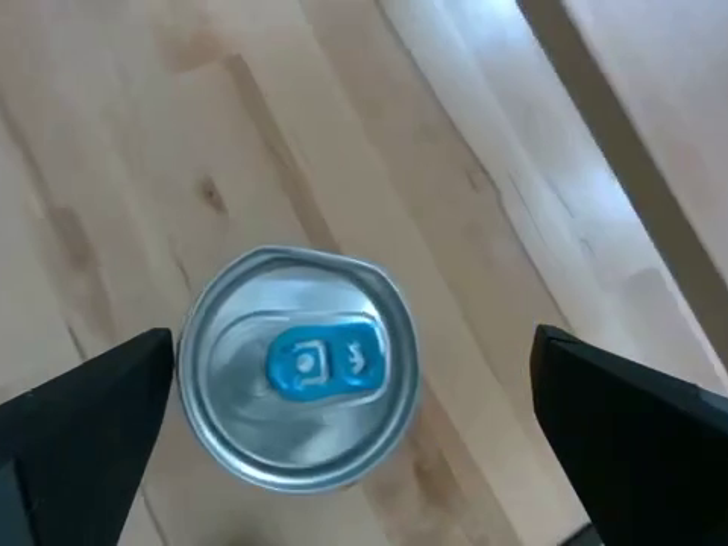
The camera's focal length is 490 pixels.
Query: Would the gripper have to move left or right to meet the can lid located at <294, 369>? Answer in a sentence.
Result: Horizontally, the can lid located at <294, 369> is offset from the gripper to the left.
